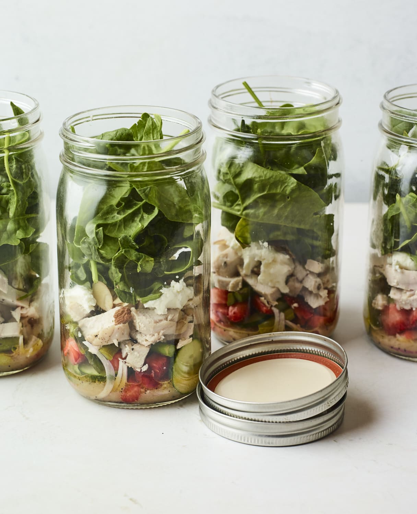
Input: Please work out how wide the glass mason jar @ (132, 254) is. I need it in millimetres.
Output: 88
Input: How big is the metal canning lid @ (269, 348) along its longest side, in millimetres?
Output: 89
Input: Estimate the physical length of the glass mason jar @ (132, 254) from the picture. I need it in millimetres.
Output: 177
